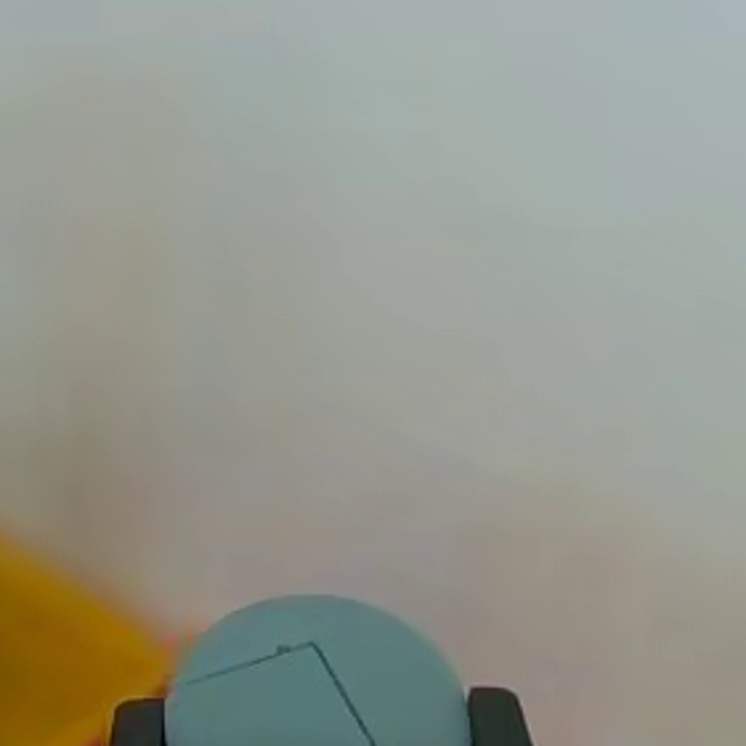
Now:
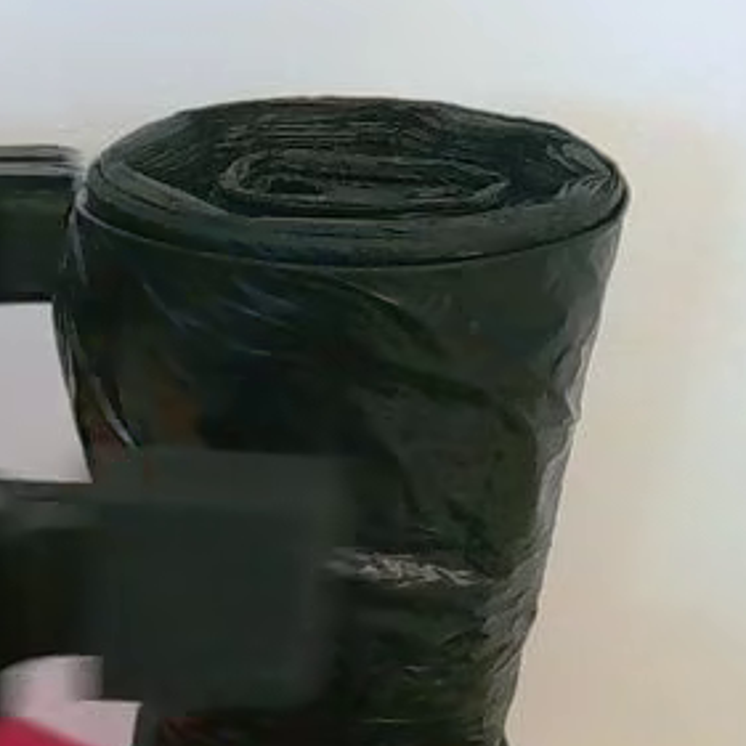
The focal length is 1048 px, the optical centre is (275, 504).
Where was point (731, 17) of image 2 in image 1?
out of view
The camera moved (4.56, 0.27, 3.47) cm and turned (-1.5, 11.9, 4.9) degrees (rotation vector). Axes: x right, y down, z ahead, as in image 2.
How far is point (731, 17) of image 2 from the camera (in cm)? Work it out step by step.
Match in image 1: out of view, so can't triangulate
Depth by eye ≈ 17.5 cm
